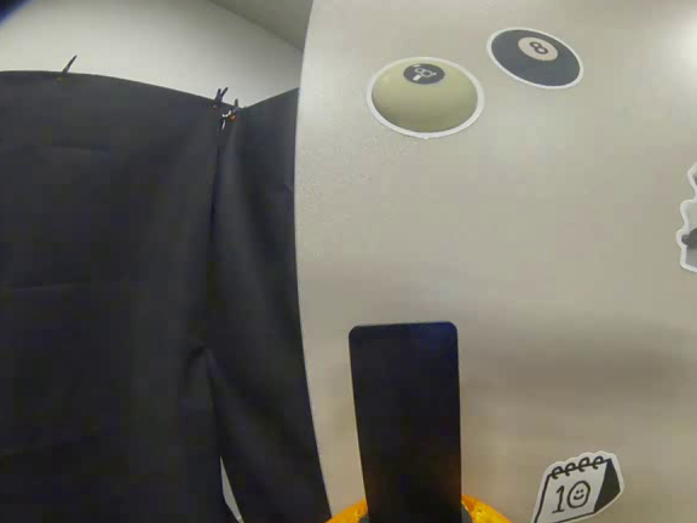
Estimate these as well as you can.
Q: At what distance from the camera does the part-open cabinet door @ (614, 293) appear (cm)?
A: That's 12.9 centimeters.
Q: What depth would a depth sensor at the camera report for the point at (506, 64) (cm)?
A: Approximately 16.0 centimeters.
Q: Could you estimate how far the point at (489, 241) is from the camera (cm)?
A: 14.6 centimeters from the camera.
Q: Quick one: depth of the point at (343, 374) (cm)?
A: Around 14.1 centimeters.
Q: Please give distance of the point at (506, 64) from the part-open cabinet door @ (614, 293). [cm]
A: roughly 13.7 centimeters
